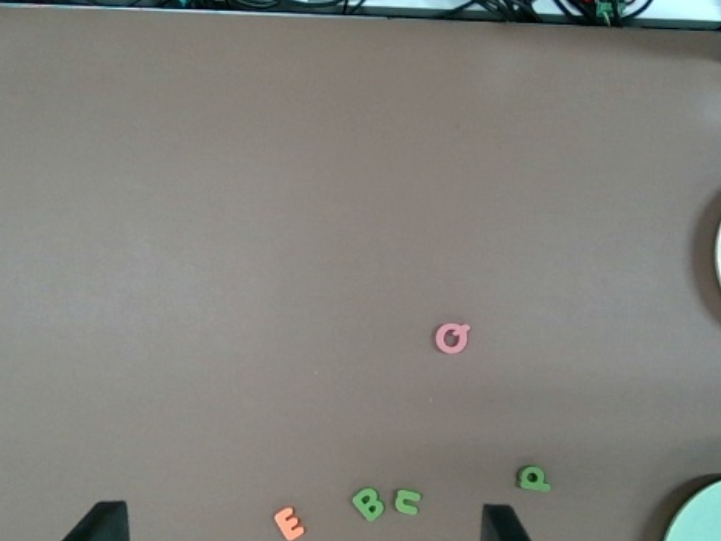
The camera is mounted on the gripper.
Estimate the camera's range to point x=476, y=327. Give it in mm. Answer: 647
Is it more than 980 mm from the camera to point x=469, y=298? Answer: no
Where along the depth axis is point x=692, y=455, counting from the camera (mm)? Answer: 647
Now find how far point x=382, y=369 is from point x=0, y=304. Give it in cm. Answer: 41.3
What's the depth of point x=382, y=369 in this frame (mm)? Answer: 637
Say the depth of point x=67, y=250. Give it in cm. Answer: 62.9
